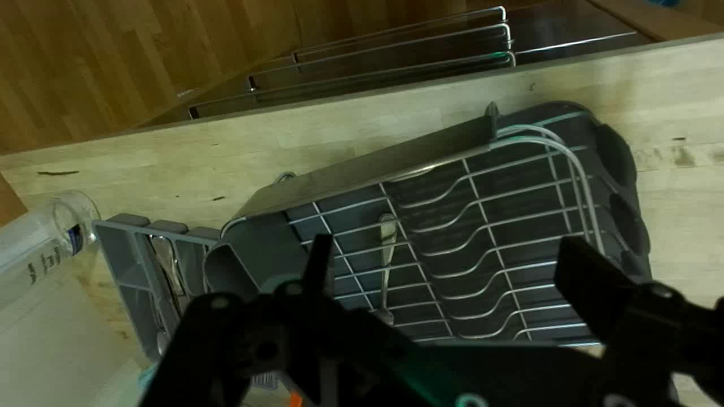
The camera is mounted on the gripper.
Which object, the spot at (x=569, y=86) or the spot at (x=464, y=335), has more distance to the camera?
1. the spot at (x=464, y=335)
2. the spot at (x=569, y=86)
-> 1.
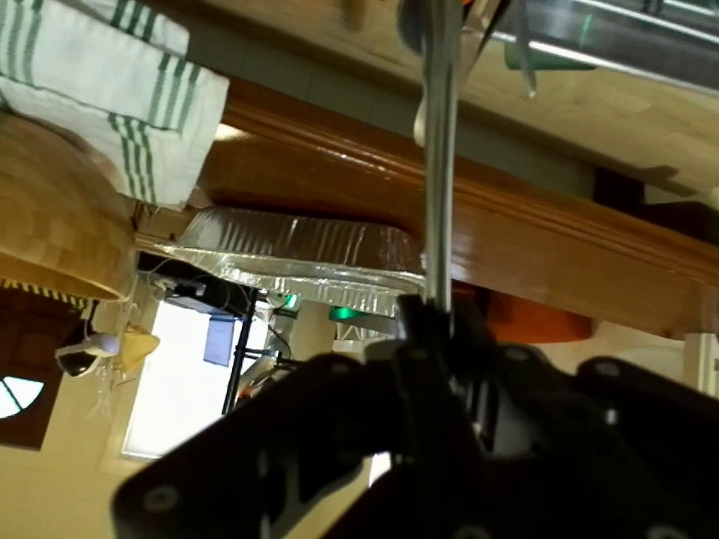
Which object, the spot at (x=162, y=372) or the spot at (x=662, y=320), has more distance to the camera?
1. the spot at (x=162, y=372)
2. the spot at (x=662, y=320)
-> 1.
